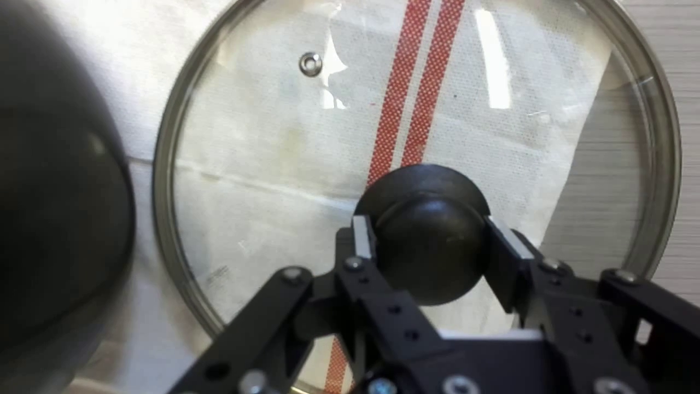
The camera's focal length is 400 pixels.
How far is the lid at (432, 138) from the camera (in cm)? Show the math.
Real span ≈ 25.7 cm
Edges: (154, 177), (673, 106)
Span in the image = √((673 − 154)² + (177 − 106)²) = 524 px
Depth = focal length × real span / span in the image = 400 × 25.7 / 524 = 19.6 cm
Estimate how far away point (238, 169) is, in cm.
20.8
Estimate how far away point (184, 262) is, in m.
0.22
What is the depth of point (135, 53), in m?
0.19
